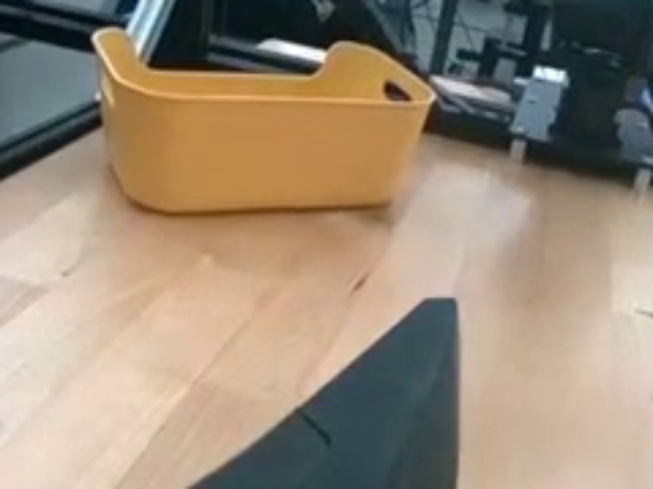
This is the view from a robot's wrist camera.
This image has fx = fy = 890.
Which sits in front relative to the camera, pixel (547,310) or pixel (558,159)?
Pixel (547,310)
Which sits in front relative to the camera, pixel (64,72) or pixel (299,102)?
Pixel (299,102)
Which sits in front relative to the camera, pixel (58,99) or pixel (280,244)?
Pixel (280,244)
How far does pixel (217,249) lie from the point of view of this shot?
Approximately 0.517 m
